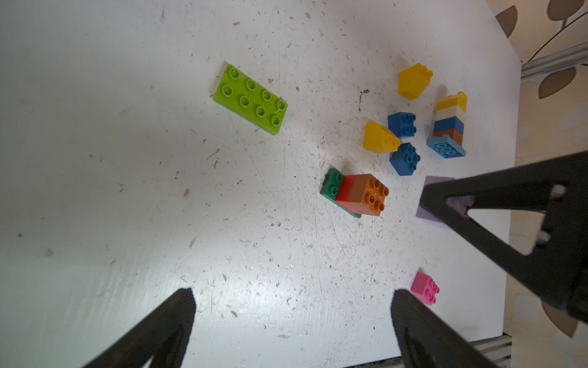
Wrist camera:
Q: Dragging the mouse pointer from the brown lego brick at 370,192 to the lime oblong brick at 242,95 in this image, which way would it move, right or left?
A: left
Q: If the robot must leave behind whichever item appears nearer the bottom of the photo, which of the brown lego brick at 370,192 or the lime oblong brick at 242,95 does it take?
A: the lime oblong brick
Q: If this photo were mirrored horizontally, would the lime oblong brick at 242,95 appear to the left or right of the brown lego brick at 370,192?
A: right
